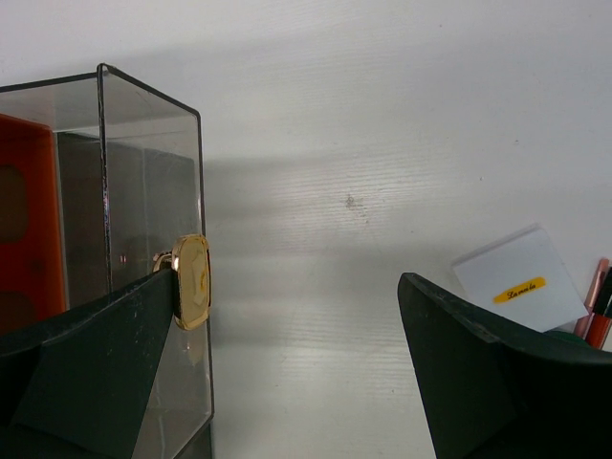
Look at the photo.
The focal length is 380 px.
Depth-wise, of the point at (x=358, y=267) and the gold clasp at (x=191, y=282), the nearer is the gold clasp at (x=191, y=282).
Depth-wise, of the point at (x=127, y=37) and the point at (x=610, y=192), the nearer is the point at (x=610, y=192).
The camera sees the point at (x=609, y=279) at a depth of 283 mm.
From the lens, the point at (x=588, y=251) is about 289 mm away.
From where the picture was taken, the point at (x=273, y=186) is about 351 mm away.
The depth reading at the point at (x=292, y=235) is 349 mm.
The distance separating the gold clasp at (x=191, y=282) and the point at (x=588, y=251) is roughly 303 mm.
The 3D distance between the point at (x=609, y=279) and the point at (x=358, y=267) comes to 193 mm.
